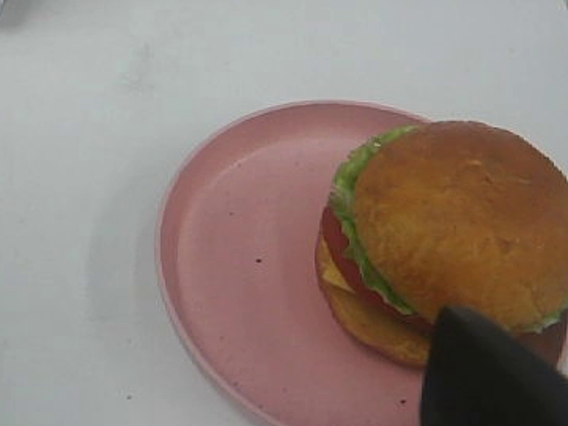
Query: I want to know how far the point at column 25, row 227 is from the camera. In inches, please.
Result: 16.4 inches
Query: am i right that the point at column 524, row 40 is further from camera than the point at column 205, row 143
(Y/N)
Result: Y
Query: Give me the range from the camera to the point at column 312, row 312. In inches, please.
Result: 15.9 inches
Query: How far does the camera sit from the point at column 409, row 374 (inches)?
Result: 15.3 inches
Query: I'd like to know which is nearer the camera: the point at column 88, row 146 or the point at column 534, row 252.
Result: The point at column 534, row 252
